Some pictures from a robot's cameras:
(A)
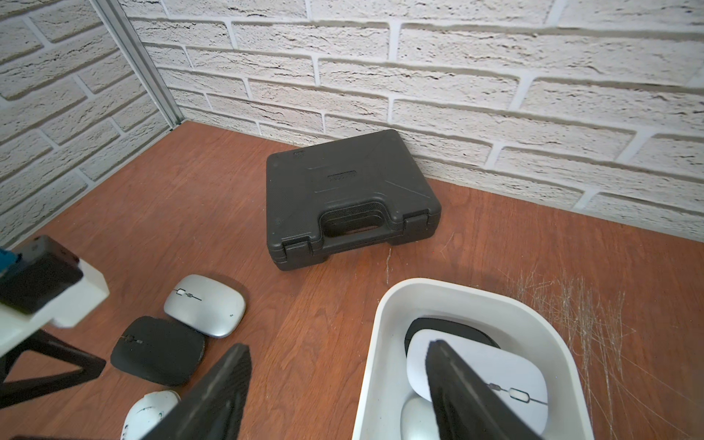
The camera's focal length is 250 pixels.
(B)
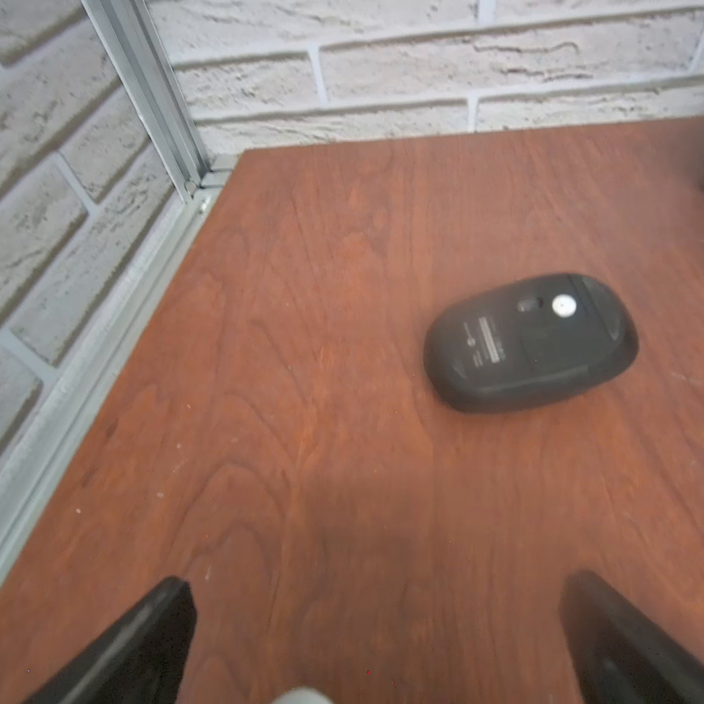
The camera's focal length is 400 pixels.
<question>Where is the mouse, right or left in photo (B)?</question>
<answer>right</answer>
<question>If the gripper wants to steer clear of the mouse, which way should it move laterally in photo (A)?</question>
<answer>right</answer>
